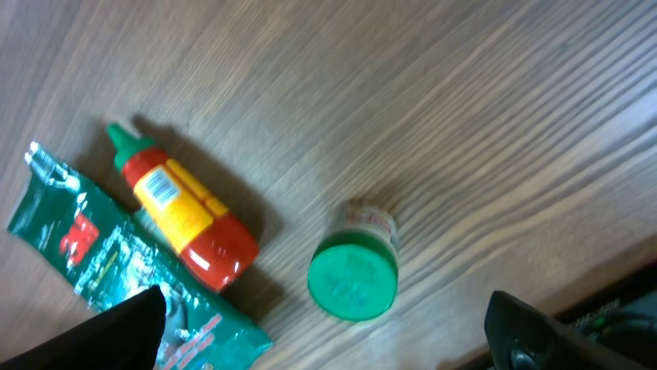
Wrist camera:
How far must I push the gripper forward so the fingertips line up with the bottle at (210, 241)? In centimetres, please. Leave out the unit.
16.8

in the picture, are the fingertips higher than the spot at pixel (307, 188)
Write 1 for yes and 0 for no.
0

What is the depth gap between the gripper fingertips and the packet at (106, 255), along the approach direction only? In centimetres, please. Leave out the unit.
19.6

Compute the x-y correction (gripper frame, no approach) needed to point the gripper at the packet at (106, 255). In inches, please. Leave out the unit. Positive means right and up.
-8.6, -5.1

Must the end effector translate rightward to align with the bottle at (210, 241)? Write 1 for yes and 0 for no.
0

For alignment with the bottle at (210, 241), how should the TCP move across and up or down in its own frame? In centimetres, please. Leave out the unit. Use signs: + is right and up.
-10.0, -9.3

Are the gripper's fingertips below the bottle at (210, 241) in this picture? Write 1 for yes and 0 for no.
1

